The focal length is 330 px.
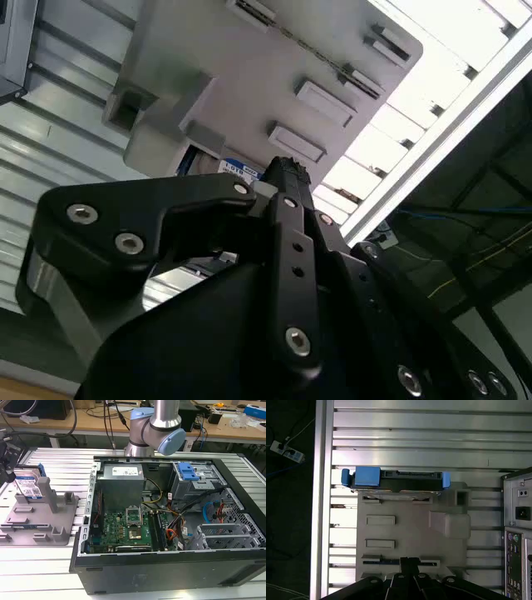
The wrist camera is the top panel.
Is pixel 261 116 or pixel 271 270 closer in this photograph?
pixel 271 270

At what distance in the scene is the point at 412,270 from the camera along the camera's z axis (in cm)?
150.4

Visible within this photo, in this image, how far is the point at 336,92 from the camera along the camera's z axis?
29.3 centimetres

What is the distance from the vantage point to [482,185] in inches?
48.25

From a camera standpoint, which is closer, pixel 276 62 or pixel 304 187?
pixel 304 187

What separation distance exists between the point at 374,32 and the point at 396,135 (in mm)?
102

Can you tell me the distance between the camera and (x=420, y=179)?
349 millimetres

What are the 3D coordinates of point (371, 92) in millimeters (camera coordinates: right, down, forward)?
(89, -88, 273)

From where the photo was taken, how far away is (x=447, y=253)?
143.4 centimetres

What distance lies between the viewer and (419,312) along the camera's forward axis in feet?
0.32

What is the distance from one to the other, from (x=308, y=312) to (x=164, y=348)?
30 mm

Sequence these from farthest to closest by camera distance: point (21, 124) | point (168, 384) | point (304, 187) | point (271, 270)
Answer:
point (21, 124) > point (304, 187) > point (271, 270) > point (168, 384)

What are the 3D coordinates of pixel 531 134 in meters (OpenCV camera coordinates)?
(0.934, -0.223, 1.140)

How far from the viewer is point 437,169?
4.039ft

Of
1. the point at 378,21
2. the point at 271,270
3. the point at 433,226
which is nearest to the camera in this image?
the point at 271,270

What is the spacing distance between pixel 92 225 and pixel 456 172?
4.566ft

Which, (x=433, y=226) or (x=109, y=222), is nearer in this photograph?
(x=109, y=222)

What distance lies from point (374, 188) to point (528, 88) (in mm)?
1082

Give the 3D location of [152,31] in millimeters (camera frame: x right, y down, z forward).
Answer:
(-93, -139, 272)

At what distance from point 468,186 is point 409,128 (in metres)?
1.12

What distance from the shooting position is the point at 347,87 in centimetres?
29.1

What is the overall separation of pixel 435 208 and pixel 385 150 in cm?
112.9

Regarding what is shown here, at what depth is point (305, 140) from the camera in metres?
0.31
